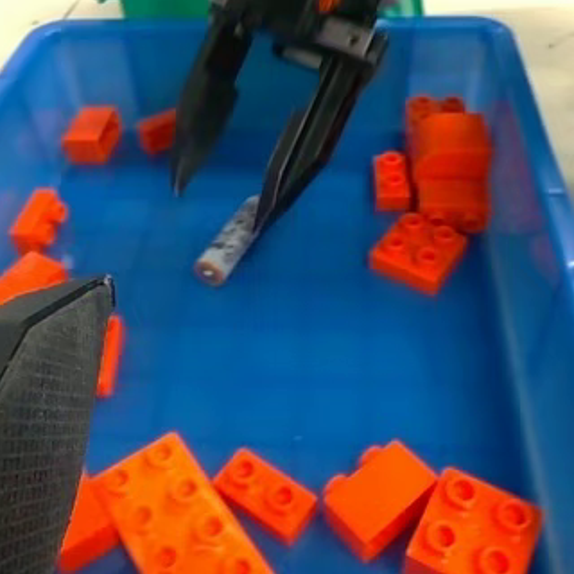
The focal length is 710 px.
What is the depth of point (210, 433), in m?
0.241
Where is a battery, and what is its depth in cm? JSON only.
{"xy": [232, 241], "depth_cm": 29.2}
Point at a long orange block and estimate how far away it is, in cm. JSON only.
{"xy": [372, 504], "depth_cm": 20.6}
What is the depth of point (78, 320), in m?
0.087
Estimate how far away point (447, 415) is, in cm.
24.1
